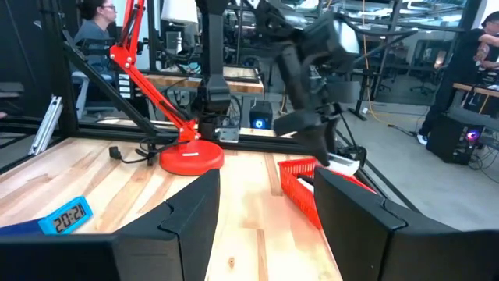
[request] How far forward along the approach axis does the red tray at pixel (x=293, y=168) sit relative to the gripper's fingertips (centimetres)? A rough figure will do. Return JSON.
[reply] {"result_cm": 36}
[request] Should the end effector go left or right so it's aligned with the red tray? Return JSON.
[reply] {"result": "right"}
